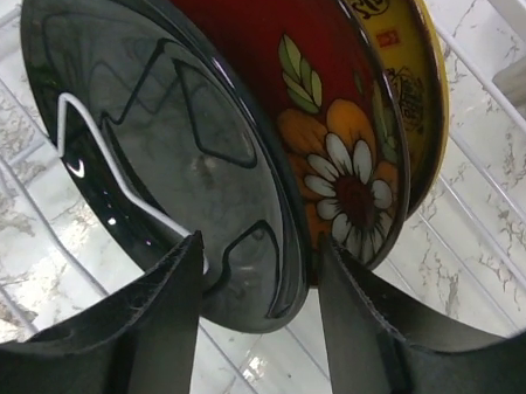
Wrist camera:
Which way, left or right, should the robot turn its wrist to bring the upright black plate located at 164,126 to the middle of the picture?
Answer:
left
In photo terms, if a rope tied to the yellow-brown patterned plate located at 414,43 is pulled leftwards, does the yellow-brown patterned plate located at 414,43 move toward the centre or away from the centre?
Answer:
toward the centre
